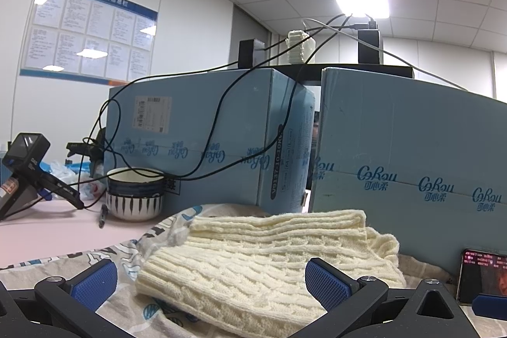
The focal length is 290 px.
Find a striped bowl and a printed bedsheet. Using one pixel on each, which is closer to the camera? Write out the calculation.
Striped bowl: at (135, 199), depth ~ 48.6 cm
Printed bedsheet: at (16, 273), depth ~ 22.9 cm
Comparison: 22.9 < 48.6
Answer: printed bedsheet
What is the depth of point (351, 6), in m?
2.570
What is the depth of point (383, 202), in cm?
32.6
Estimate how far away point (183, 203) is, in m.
0.528
